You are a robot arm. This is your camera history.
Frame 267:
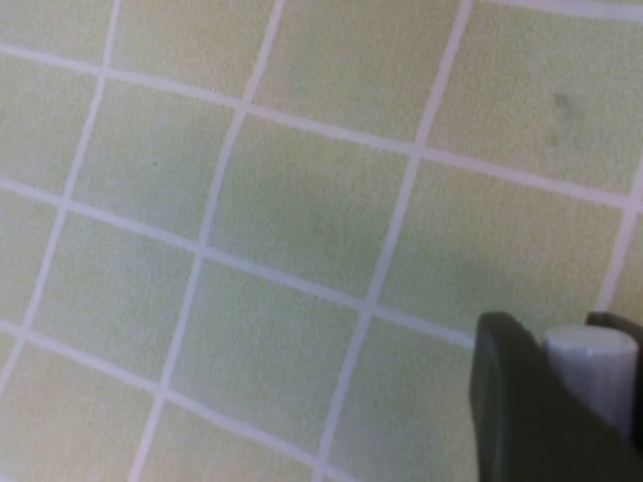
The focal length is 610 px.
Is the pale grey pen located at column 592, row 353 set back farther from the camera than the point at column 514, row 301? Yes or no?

no

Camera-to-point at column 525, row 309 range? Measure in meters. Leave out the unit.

0.141

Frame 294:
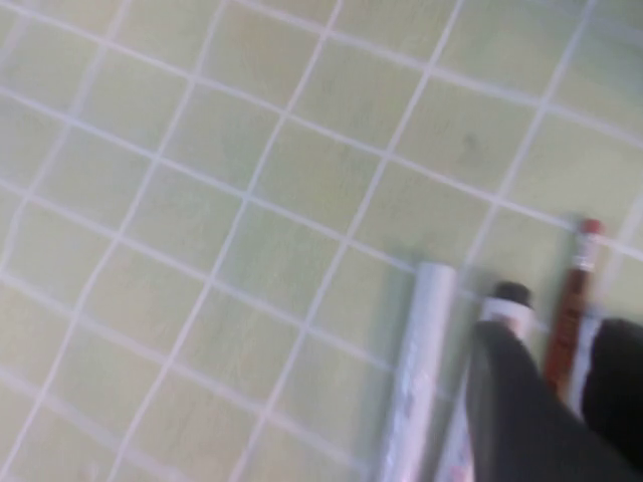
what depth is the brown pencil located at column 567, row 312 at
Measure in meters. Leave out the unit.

0.236

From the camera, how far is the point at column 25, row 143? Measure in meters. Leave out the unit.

0.304

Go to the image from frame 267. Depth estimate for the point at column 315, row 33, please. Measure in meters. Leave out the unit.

0.169

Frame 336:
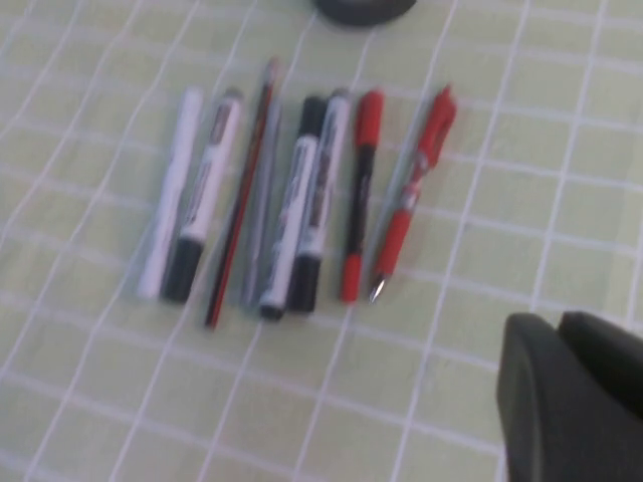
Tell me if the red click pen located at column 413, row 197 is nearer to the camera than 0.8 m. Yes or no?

yes

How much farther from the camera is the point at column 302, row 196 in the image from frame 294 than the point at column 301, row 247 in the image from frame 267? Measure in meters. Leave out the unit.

0.106

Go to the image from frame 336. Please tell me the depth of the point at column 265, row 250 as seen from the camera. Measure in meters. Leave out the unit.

0.368

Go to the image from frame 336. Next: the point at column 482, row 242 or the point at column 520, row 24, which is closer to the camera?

point at column 482, row 242

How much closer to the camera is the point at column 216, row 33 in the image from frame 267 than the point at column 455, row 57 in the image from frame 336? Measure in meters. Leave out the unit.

0.229

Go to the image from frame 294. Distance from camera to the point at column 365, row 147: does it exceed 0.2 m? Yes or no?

yes

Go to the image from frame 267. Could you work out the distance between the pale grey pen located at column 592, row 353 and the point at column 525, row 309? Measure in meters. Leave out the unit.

0.040

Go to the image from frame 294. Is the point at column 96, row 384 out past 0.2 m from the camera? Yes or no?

yes

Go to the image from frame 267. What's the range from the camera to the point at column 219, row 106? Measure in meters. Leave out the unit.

0.177

